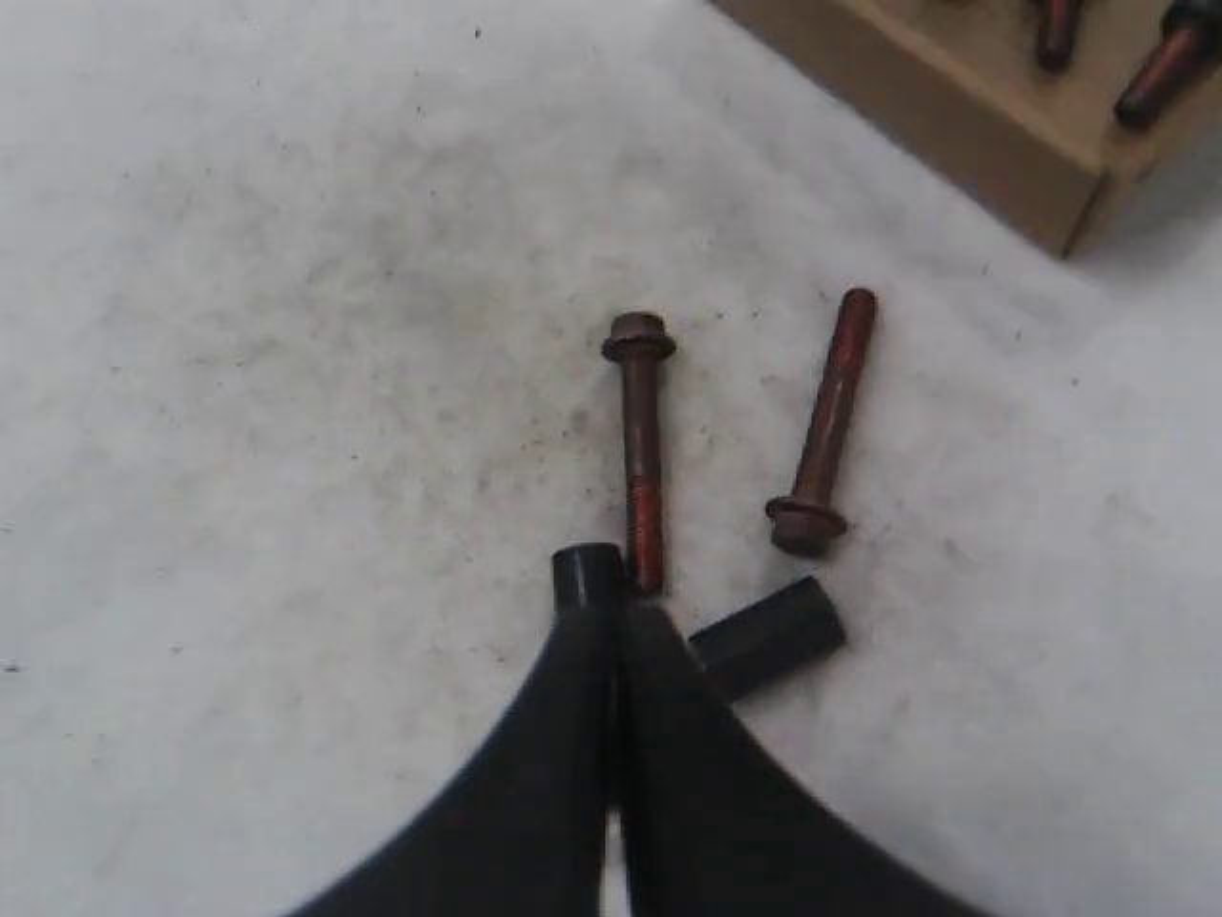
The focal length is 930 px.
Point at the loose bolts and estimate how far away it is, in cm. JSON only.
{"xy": [640, 449], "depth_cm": 23.9}
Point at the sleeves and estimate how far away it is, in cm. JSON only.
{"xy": [768, 639], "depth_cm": 21.4}
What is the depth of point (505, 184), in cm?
28.6
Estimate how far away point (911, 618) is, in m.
0.225
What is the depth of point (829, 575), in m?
0.231
